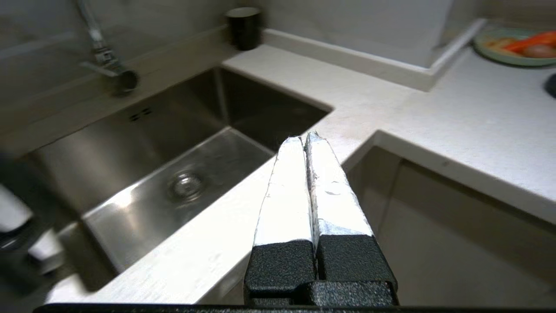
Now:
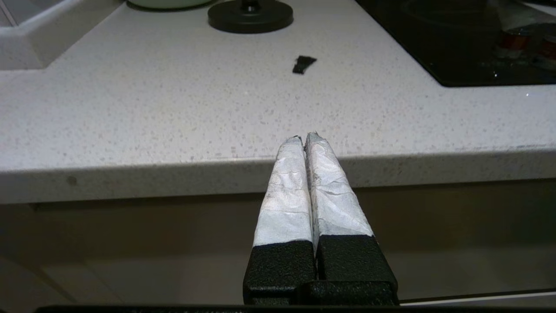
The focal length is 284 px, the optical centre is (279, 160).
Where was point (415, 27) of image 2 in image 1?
out of view
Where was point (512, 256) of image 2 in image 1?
out of view
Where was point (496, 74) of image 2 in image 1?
out of view
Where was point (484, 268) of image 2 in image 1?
out of view
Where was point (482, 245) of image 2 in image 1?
out of view
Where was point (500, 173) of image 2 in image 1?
out of view
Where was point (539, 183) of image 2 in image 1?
out of view
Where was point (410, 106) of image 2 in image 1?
out of view
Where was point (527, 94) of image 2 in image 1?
out of view
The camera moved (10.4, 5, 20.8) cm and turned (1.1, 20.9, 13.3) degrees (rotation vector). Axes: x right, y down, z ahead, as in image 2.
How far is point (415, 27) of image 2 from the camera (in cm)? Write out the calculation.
In image 1: out of view, so can't triangulate
Estimated depth ≈ 43.1 cm
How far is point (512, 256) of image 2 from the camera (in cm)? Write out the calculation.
In image 1: out of view, so can't triangulate
Estimated depth ≈ 42.1 cm
